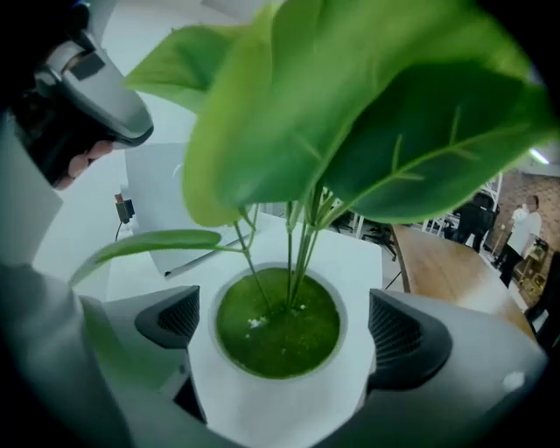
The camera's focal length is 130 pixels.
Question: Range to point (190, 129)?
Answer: About 27.1 inches

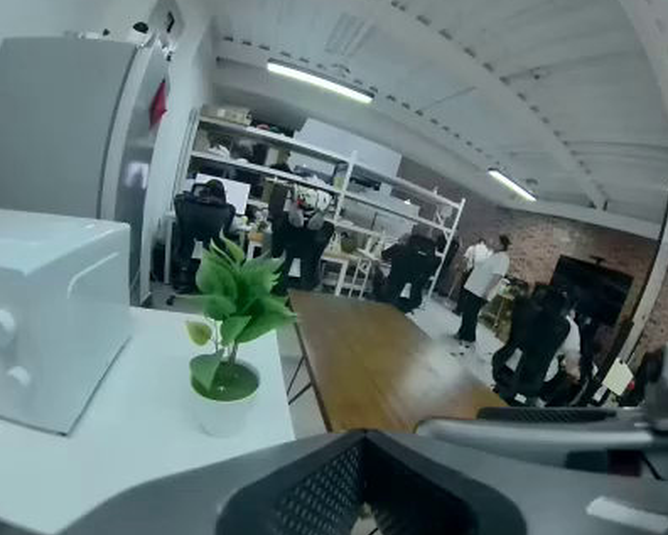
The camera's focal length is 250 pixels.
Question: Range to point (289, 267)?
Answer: About 85.5 inches

